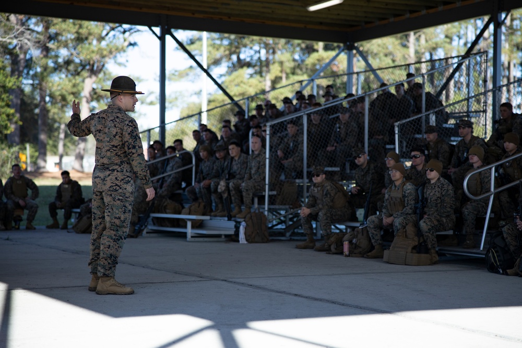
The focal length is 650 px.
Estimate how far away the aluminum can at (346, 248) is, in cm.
942.2
